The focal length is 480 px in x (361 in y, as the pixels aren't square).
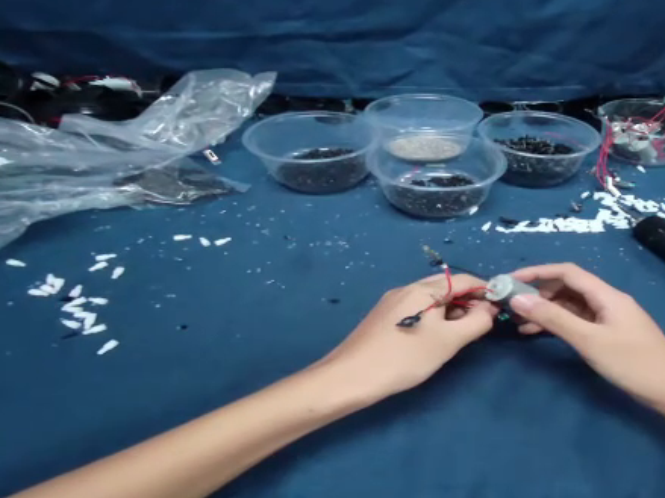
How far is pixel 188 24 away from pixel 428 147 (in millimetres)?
338

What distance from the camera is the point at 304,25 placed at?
0.604 meters

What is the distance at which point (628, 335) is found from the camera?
24.1 cm

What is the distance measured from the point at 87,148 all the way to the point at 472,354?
1.635ft

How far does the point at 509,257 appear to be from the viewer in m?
0.420

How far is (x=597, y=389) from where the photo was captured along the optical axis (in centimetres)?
29.5

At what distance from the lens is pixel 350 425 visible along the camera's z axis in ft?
1.031

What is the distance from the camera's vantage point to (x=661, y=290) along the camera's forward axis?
36.1 cm

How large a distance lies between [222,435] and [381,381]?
0.077 meters

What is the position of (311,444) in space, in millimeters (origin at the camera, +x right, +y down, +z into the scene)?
(-10, 159, 309)

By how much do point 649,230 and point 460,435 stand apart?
302mm

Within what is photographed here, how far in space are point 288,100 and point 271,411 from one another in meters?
0.609

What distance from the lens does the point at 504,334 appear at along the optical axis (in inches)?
13.34

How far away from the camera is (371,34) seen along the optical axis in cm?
60.6

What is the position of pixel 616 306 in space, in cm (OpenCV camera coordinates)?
(16.9, 4.8, 25.5)

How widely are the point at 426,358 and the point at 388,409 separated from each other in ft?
0.272

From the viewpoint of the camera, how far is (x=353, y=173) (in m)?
0.550

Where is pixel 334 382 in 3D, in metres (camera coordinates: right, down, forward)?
(0.003, 0.091, 0.254)
